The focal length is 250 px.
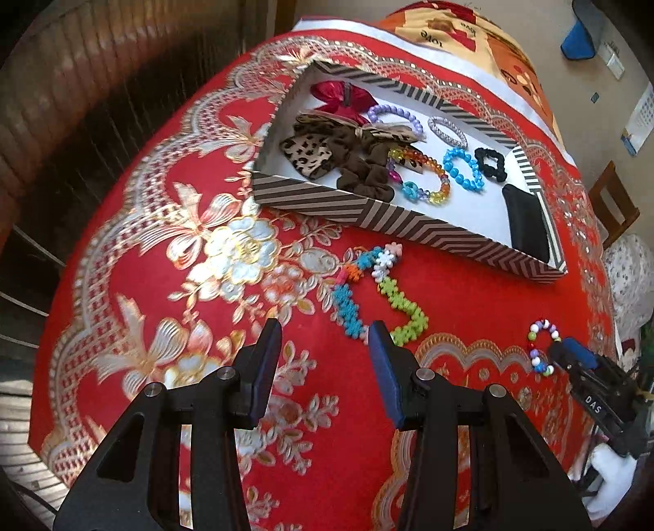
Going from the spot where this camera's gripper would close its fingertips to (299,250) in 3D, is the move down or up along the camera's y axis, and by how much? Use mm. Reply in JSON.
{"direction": "up", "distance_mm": 47}

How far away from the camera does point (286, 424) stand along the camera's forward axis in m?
0.13

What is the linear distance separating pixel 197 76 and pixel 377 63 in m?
0.35

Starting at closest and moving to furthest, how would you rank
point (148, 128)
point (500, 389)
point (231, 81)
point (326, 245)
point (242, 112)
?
point (500, 389), point (326, 245), point (242, 112), point (231, 81), point (148, 128)

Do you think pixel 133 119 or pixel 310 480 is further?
pixel 133 119

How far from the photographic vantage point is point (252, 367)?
0.08 m

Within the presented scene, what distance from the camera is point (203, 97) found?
0.23m

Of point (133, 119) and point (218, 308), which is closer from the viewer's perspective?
point (218, 308)

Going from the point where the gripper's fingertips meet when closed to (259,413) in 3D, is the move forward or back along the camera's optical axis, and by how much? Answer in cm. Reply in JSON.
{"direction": "back", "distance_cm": 6.0}

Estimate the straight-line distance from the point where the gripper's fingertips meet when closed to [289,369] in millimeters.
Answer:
37

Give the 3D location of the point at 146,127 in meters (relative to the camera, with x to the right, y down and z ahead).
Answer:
(-0.290, -0.231, 0.290)

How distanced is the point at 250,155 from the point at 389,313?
0.576ft

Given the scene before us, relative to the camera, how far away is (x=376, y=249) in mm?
175

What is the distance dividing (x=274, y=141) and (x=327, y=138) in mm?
49

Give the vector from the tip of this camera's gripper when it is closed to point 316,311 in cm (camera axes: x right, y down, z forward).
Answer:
(-0.5, -0.7, 3.0)

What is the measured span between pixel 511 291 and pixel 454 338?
0.09 m

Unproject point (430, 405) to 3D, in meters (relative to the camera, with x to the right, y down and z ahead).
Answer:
(0.032, 0.041, 0.063)

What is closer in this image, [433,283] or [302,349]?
[302,349]

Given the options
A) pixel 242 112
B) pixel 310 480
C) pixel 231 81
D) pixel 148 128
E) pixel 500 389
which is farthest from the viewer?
pixel 148 128

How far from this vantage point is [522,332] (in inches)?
7.18

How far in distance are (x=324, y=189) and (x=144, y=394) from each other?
14.2 cm

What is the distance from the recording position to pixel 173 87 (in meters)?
0.30

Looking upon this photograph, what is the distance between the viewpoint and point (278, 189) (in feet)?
0.52

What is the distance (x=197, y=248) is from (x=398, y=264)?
148 millimetres

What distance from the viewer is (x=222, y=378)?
7.4cm

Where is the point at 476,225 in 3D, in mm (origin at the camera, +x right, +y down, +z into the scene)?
(153, -42, 217)

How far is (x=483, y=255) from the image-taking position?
0.613 ft
